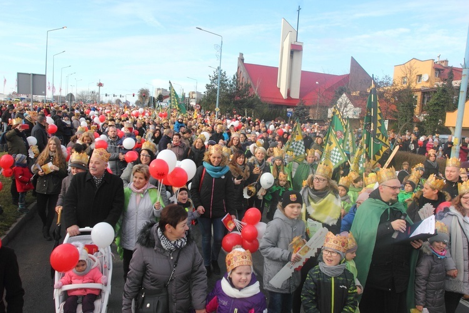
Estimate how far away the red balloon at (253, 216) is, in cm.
475.0
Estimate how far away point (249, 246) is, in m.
4.676
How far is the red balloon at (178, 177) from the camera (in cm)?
493.4
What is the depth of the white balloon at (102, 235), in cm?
379.9
